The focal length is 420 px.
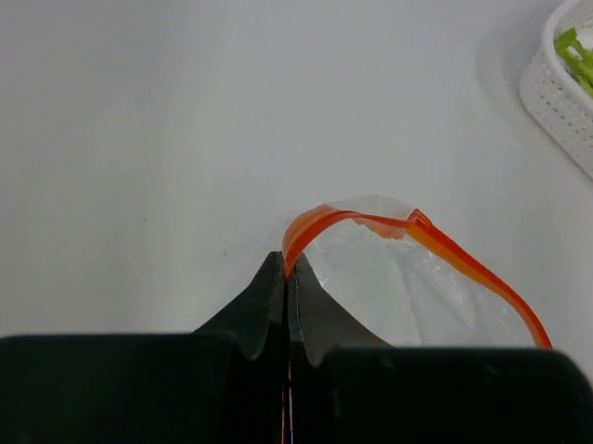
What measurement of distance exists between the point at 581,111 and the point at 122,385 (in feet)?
1.759

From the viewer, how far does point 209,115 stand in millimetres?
455

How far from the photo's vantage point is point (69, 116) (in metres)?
0.429

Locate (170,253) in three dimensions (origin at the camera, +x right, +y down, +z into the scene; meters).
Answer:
(-0.121, 0.030, 0.402)

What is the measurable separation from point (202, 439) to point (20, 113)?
49.6cm

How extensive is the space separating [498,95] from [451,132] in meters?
0.094

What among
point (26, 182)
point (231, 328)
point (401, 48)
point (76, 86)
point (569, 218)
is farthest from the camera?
point (401, 48)

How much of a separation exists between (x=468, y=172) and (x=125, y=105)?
1.276 ft

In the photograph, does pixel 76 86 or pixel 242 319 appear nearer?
pixel 242 319

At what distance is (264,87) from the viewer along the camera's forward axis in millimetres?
476

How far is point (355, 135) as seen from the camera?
1.558 feet

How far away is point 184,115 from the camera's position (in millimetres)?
450

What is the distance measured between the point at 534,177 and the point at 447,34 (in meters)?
0.215

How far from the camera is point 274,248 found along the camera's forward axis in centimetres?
42.0

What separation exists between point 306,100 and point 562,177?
1.038 feet

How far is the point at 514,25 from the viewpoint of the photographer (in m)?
0.569

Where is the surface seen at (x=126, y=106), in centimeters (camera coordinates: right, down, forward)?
(-18.3, -12.4, 44.2)

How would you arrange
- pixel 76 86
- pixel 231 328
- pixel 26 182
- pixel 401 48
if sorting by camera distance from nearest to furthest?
pixel 231 328
pixel 26 182
pixel 76 86
pixel 401 48

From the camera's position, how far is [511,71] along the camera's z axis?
1.775 ft

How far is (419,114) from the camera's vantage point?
1.632 ft

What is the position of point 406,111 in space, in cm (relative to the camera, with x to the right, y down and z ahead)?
(12.9, -13.1, 49.5)

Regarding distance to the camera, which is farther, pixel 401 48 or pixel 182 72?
pixel 401 48

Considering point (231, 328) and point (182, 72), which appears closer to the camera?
point (231, 328)
